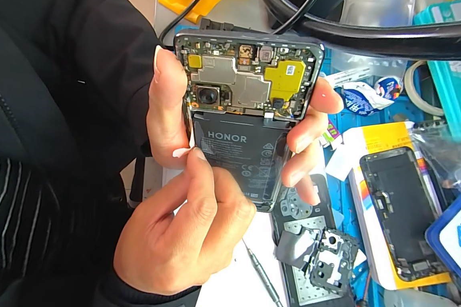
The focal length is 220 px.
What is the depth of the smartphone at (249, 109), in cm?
15.7
